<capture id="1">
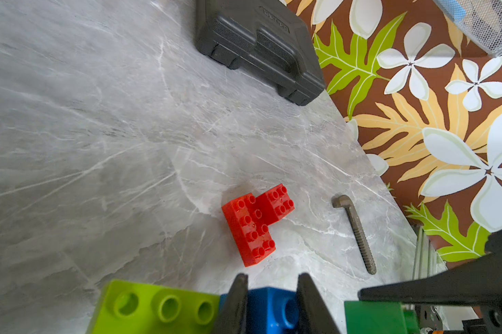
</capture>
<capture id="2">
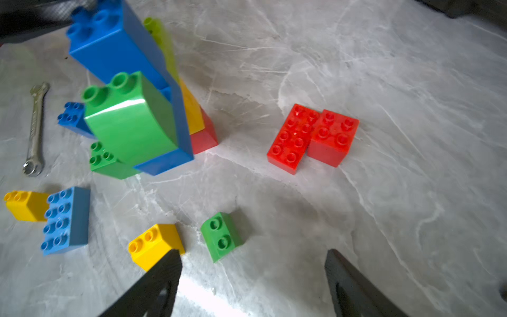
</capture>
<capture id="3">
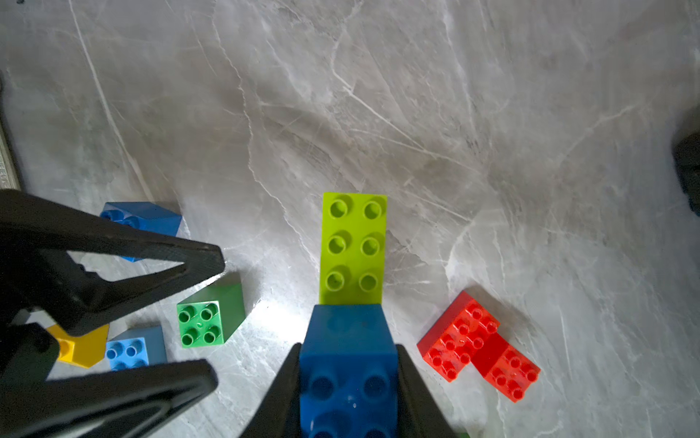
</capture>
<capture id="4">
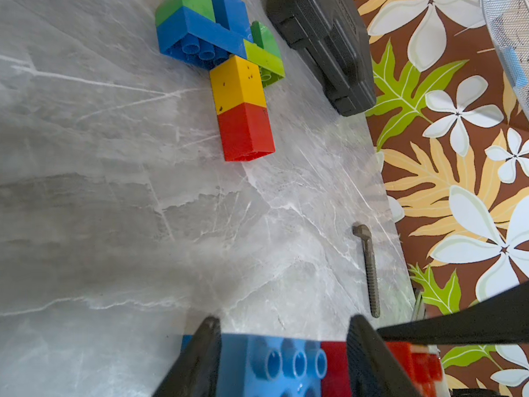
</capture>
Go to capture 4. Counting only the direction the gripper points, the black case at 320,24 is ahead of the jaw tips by 35 cm.
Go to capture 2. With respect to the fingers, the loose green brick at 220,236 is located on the left.
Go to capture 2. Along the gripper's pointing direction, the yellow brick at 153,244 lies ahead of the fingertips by 5 cm.
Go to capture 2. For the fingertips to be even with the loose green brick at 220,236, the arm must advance 5 cm.
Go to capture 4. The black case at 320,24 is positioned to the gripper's right.
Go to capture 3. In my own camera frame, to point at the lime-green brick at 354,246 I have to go up.
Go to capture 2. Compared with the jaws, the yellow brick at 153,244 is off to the left.
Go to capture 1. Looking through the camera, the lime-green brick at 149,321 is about 8 cm away.
